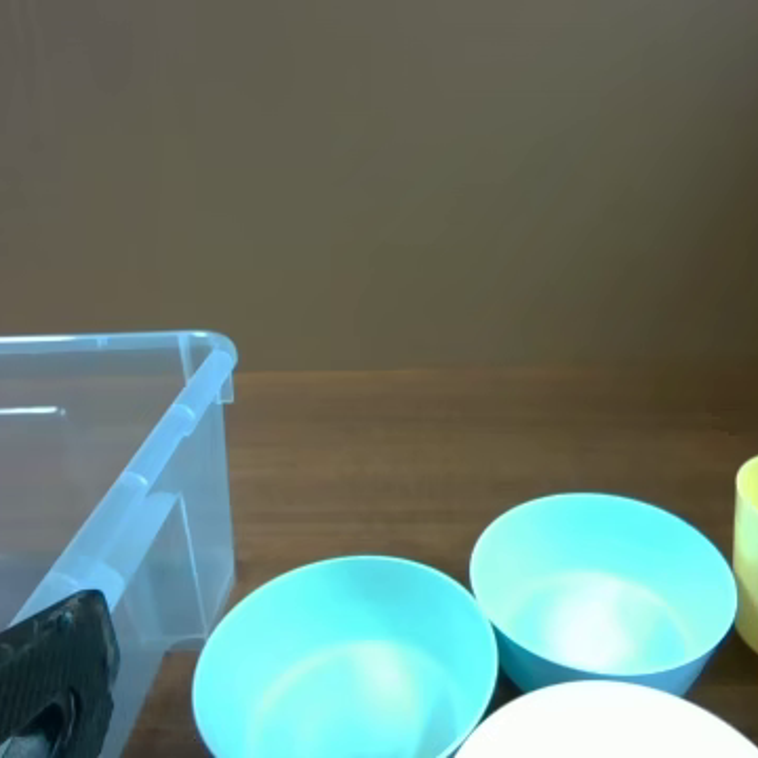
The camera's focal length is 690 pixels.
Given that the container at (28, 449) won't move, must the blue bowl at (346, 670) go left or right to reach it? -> Left.
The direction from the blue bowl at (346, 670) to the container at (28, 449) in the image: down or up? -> Up.
